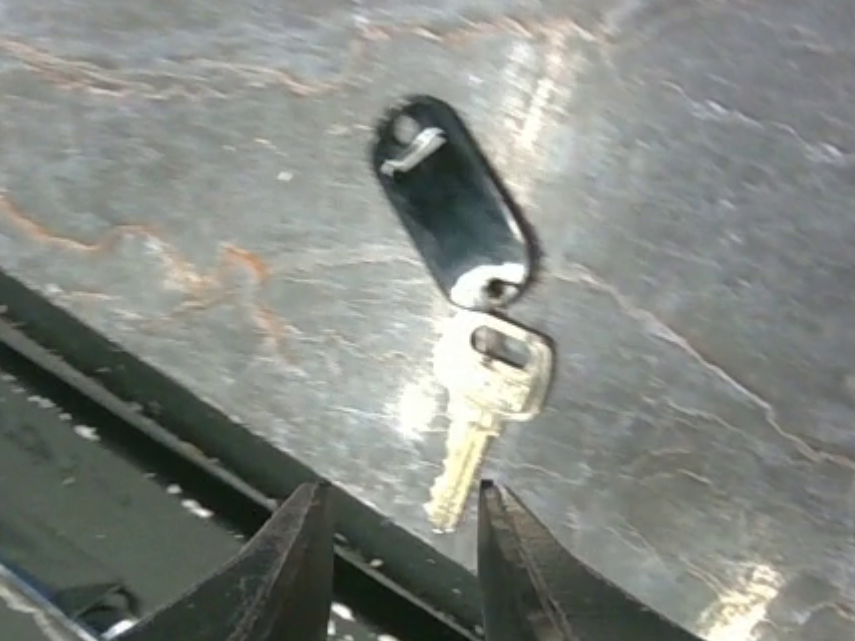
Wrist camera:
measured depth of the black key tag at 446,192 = 181 mm
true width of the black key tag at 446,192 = 23 mm
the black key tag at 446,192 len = 48 mm
